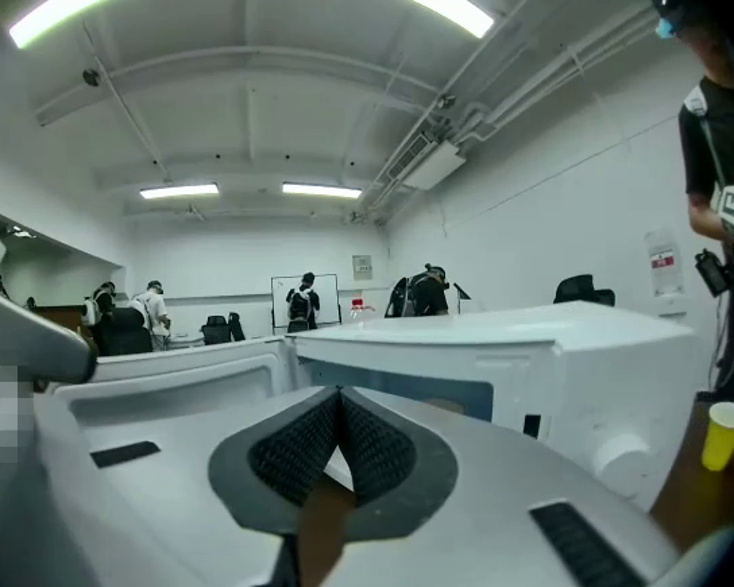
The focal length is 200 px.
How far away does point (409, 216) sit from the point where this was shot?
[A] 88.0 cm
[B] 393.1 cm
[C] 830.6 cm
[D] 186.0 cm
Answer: B
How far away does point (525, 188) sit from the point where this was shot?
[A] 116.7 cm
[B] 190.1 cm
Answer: B
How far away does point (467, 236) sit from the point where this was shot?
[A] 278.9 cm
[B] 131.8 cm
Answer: A
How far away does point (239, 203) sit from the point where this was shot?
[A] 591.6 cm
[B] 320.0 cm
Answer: B
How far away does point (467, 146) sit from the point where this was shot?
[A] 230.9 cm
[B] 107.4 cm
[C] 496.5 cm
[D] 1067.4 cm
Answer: A
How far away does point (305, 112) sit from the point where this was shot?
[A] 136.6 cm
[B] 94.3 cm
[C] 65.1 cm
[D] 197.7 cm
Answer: D
